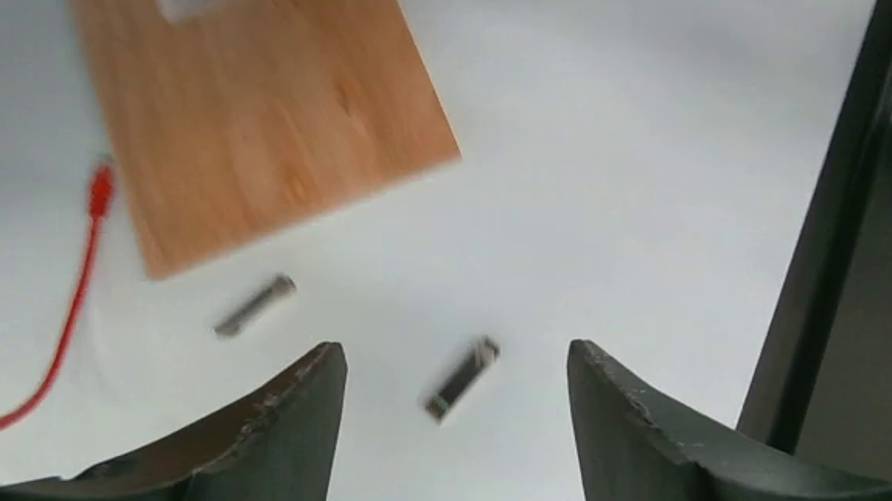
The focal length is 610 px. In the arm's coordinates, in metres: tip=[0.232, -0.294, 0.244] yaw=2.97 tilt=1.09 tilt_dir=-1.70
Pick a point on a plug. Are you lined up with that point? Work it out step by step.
Plug: at (101, 189)
Where the gripper would land if it went straight down: (492, 391)
Gap right in the picture: about -0.268 m
Gap up in the picture: about 0.139 m
Picture right, in the arm's axes = (cos(yaw), sin(yaw)) = (cos(2.97), sin(2.97)) = (-0.985, 0.171)
Picture up, in the arm's axes = (-sin(yaw), cos(yaw)) = (-0.171, -0.985)
Move = gap right * picture right + gap up * picture up = -0.268 * (-0.985, 0.171) + 0.139 * (-0.171, -0.985) = (0.240, -0.183) m
New position = tip + move = (0.232, -0.294) + (0.240, -0.183) = (0.472, -0.477) m
Distance to move = sqrt(0.240^2 + (-0.183)^2) = 0.302 m
Lined up (within 0.02 m)? 0.302 >= 0.02, so no
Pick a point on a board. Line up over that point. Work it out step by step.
Board: at (255, 95)
Where the gripper would land if it went straight down: (492, 391)
Gap right in the picture: about -0.156 m
Gap up in the picture: about 0.198 m
Picture right, in the arm's axes = (cos(yaw), sin(yaw)) = (cos(2.97), sin(2.97)) = (-0.985, 0.171)
Picture up, in the arm's axes = (-sin(yaw), cos(yaw)) = (-0.171, -0.985)
Move = gap right * picture right + gap up * picture up = -0.156 * (-0.985, 0.171) + 0.198 * (-0.171, -0.985) = (0.120, -0.222) m
New position = tip + move = (0.232, -0.294) + (0.120, -0.222) = (0.352, -0.516) m
Distance to move = sqrt(0.120^2 + (-0.222)^2) = 0.252 m
Lined up already (within 0.02 m)? 0.252 >= 0.02, so no
